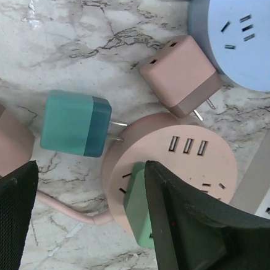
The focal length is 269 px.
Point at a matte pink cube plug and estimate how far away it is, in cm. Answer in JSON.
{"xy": [180, 74], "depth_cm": 18.3}
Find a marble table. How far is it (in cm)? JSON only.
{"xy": [87, 37], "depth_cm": 19.1}
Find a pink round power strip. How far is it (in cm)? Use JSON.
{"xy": [198, 167], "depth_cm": 20.8}
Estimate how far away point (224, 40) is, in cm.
17.6
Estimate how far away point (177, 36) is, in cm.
19.4
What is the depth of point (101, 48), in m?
0.195
